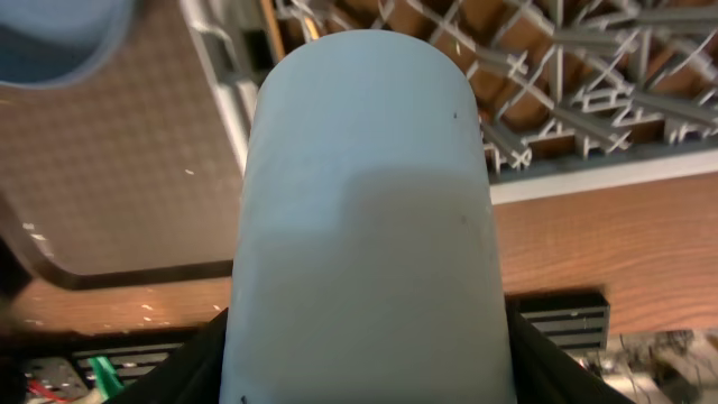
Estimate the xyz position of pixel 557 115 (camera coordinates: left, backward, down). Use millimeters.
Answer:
(-147, -265, -62)

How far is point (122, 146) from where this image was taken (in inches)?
13.06

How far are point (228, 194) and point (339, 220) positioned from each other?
0.297 meters

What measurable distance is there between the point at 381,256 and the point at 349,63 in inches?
1.77

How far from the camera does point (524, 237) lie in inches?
13.32

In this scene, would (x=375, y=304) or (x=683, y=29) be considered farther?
(x=683, y=29)

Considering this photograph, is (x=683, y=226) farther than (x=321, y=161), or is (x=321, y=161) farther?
(x=683, y=226)

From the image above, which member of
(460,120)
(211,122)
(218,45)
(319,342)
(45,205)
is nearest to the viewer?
(319,342)

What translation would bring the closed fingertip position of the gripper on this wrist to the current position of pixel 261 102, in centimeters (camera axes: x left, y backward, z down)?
(2.5, -0.1, -6.1)

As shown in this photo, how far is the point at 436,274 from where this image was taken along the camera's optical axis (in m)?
0.070

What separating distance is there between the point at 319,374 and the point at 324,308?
1.1 centimetres

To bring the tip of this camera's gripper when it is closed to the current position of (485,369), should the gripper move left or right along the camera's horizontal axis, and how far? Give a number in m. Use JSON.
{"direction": "right", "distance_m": 0.025}

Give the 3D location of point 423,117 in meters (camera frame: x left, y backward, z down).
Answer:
(-0.015, -0.081, -0.019)

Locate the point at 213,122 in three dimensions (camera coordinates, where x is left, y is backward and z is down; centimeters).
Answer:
(12.3, -31.4, -6.7)

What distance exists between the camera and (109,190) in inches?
13.90

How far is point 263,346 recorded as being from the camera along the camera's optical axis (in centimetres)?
6.7

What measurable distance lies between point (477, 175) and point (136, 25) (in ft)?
1.031

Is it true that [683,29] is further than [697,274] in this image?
No

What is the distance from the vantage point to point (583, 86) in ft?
0.857

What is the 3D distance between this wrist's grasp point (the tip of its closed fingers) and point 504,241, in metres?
0.284

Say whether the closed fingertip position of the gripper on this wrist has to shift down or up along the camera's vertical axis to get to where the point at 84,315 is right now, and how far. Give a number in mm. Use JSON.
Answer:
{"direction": "down", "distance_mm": 105}

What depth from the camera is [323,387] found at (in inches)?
2.40

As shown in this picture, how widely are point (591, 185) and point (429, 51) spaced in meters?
0.250

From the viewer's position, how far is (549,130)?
0.918 feet

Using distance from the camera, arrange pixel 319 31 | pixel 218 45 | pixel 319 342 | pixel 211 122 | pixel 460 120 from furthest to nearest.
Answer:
1. pixel 211 122
2. pixel 319 31
3. pixel 218 45
4. pixel 460 120
5. pixel 319 342

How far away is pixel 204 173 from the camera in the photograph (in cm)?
33.6

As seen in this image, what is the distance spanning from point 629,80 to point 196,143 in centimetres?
34.7
